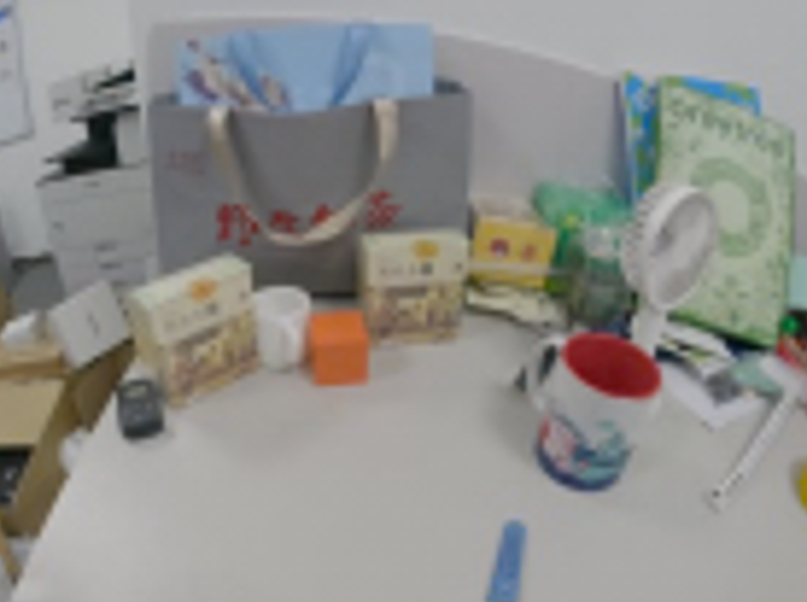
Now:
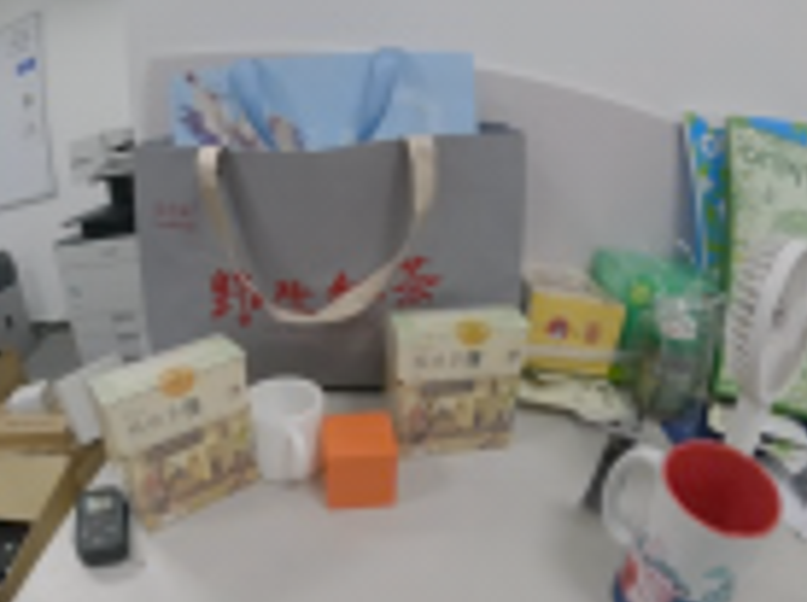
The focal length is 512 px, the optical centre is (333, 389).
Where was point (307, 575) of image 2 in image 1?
[302, 433]
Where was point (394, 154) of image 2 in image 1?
[363, 115]
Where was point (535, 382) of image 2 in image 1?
[481, 291]
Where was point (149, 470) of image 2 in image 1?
[179, 359]
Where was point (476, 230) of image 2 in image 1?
[430, 170]
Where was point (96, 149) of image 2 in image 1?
[75, 90]
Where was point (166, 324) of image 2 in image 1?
[176, 247]
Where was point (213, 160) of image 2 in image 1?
[221, 119]
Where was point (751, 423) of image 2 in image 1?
[651, 326]
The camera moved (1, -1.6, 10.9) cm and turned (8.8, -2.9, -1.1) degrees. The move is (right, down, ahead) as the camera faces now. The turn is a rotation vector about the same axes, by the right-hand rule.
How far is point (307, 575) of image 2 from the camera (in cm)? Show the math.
Match in image 1: (302, 433)
Lens distortion: too large to triangulate
Depth by eye: about 30.3 cm
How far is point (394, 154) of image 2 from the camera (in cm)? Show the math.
Match in image 1: (363, 115)
Lens distortion: too large to triangulate
Depth by eye: about 32.4 cm
